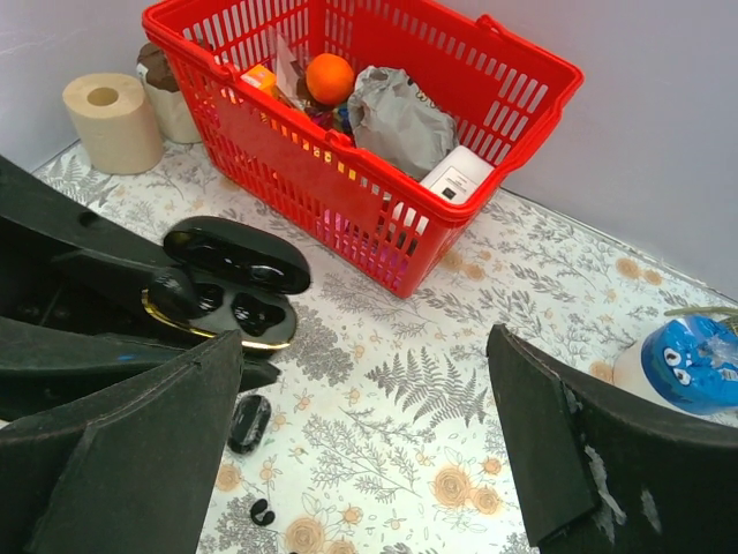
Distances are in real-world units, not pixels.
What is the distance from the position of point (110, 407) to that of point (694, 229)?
0.813 m

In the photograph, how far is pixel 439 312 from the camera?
2.077 feet

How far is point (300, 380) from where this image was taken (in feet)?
1.837

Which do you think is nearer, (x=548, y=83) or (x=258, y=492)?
(x=258, y=492)

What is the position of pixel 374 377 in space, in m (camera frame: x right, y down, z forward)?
(0.006, 0.121, 0.573)

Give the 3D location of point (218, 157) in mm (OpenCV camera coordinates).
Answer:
(-226, -186, 675)

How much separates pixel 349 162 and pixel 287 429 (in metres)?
0.311

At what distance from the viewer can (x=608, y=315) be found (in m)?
0.664

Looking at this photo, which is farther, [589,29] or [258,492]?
[589,29]

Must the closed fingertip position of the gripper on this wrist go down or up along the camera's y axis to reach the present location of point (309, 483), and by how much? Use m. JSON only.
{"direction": "down", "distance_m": 0.204}

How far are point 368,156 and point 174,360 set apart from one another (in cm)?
35.1

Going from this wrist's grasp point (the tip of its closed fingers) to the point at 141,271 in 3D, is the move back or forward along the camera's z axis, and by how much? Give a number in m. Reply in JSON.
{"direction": "forward", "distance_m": 0.019}

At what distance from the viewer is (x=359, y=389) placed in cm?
56.3

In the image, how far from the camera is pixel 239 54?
645 millimetres

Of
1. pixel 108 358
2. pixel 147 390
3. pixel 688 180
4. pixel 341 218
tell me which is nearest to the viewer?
pixel 147 390

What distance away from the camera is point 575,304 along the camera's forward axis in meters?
0.668

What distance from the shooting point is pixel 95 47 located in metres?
0.713

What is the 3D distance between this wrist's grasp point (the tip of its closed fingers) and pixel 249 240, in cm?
5.4

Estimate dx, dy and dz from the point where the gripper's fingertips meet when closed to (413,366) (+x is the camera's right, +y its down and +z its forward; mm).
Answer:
(58, 90, 437)

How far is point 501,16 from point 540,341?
1.465 ft

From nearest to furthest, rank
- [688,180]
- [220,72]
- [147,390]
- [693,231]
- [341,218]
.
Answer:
[147,390], [220,72], [341,218], [688,180], [693,231]

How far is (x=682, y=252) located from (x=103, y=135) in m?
0.892

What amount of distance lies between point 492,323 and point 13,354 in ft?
1.872

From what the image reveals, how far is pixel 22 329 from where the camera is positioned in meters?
0.144

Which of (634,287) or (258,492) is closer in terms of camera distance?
(258,492)

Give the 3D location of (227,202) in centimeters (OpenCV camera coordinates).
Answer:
(-21.5, -12.1, 68.7)

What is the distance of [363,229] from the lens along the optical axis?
55.0 centimetres
